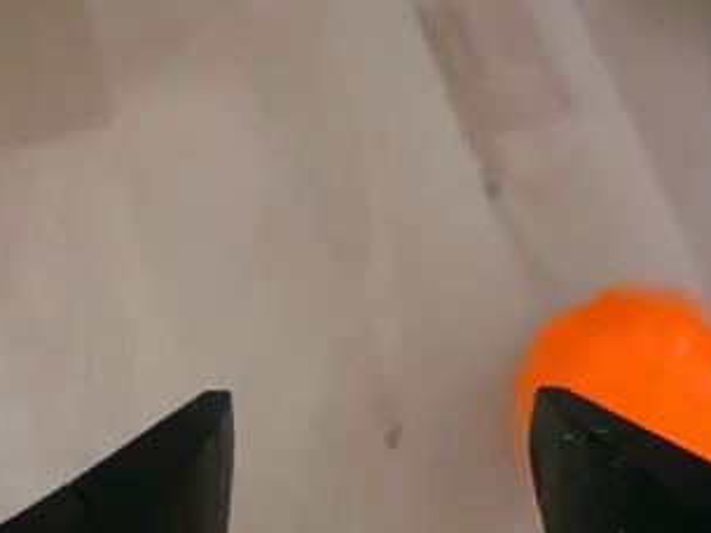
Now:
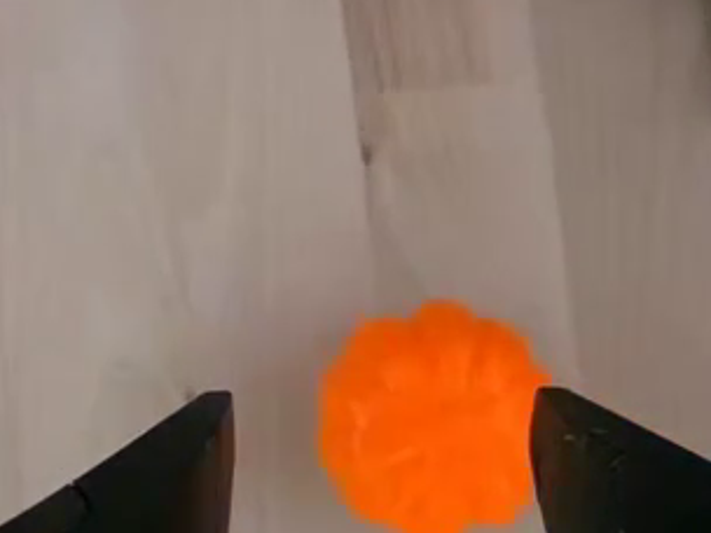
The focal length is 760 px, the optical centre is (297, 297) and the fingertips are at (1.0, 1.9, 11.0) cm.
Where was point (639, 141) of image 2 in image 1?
out of view
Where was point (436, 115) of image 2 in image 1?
[542, 147]
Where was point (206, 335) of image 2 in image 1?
[393, 374]
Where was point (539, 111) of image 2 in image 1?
[628, 125]
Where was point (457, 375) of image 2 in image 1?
[647, 350]
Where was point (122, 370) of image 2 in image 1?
[325, 420]
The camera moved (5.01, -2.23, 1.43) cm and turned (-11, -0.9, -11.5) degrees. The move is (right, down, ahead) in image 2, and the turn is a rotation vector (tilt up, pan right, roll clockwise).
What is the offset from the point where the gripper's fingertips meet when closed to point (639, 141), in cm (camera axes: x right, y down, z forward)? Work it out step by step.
Same point in image 1: out of view, so can't triangulate
Estimated depth ~ 19.0 cm
Right of the camera = (x - centre x) * depth / focal length = (639 - 297) * 19.0 / 760 = 8.6 cm
Down from the camera = (y - centre y) * depth / focal length = (141 - 297) * 19.0 / 760 = -3.9 cm
From the fingertips = (right, down, depth) - fingertips = (8.6, -3.9, 19.0) - (1.0, 1.9, 11.0) = (7.6, -5.8, 8.0) cm
Is that point where the fingertips would close? no
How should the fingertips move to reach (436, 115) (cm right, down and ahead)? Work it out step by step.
Same point in image 1: (542, 147)
Lens distortion: small
With the camera's turn undone = (542, 147) rotated by (11, 0.9, 11.5) degrees = (610, 45)
Parallax in x = 610 - 436 = 174 px
Pixels from centre = 610 - 297 = 313 px
Depth = (focal length * move right - pixels from centre * move ahead) / parallax = (760 * 5.01 - 313 * 1.43) / 174 = (3807.6 - 447.59) / 174 = 3360.01 / 174 = 19.3 cm
Right of the camera = (x - centre x) * depth / focal length = (436 - 297) * 19.3 / 760 = 3.5 cm
Down from the camera = (y - centre y) * depth / focal length = (115 - 297) * 19.3 / 760 = -4.6 cm
From the fingertips = (right, down, depth) - fingertips = (3.5, -4.6, 19.3) - (1.0, 1.9, 11.0) = (2.5, -6.5, 8.3) cm
Is that point where the fingertips would close? no
